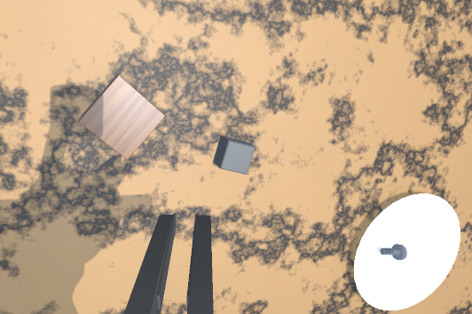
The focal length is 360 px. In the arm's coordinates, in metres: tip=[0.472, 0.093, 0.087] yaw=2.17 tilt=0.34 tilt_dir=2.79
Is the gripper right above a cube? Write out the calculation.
Cube: pixel (122, 117)
Going straight down, the gripper lands at: (142, 132)
Error right in the image ≈ -0.015 m
Error up in the image ≈ 0.012 m
Image right, in the arm's axes = (cos(yaw), sin(yaw)) = (cos(2.17), sin(2.17)) = (-0.564, 0.826)
Image up, in the arm's axes = (-sin(yaw), cos(yaw)) = (-0.826, -0.564)
Move = error right * image right + error up * image up = -0.015 * (-0.564, 0.826) + 0.012 * (-0.826, -0.564) = (-0.001, -0.019) m
New position = tip + move = (0.472, 0.093) + (-0.001, -0.019) = (0.471, 0.074) m
Length of the move = sqrt((-0.001)^2 + (-0.019)^2) = 0.019 m
Lined up (within 0.02 m)? 0.019 < 0.02, so yes
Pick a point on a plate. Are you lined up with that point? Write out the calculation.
Plate: pixel (423, 244)
Going straight down, the gripper lands at: (142, 132)
Error right in the image ≈ 0.351 m
Error up in the image ≈ -0.165 m
Image right, in the arm's axes = (cos(yaw), sin(yaw)) = (cos(2.17), sin(2.17)) = (-0.564, 0.826)
Image up, in the arm's axes = (-sin(yaw), cos(yaw)) = (-0.826, -0.564)
Move = error right * image right + error up * image up = 0.351 * (-0.564, 0.826) + (-0.165) * (-0.826, -0.564) = (-0.062, 0.383) m
New position = tip + move = (0.472, 0.093) + (-0.062, 0.383) = (0.410, 0.476) m
Length of the move = sqrt((-0.062)^2 + 0.383^2) = 0.388 m
Lined up (within 0.02 m)? 0.388 >= 0.02, so no
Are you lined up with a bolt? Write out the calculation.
Bolt: pixel (396, 251)
Going straight down, the gripper lands at: (142, 132)
Error right in the image ≈ 0.297 m
Error up in the image ≈ -0.161 m
Image right, in the arm's axes = (cos(yaw), sin(yaw)) = (cos(2.17), sin(2.17)) = (-0.564, 0.826)
Image up, in the arm's axes = (-sin(yaw), cos(yaw)) = (-0.826, -0.564)
Move = error right * image right + error up * image up = 0.297 * (-0.564, 0.826) + (-0.161) * (-0.826, -0.564) = (-0.035, 0.336) m
New position = tip + move = (0.472, 0.093) + (-0.035, 0.336) = (0.437, 0.429) m
Length of the move = sqrt((-0.035)^2 + 0.336^2) = 0.338 m
Lined up (within 0.02 m)? 0.338 >= 0.02, so no
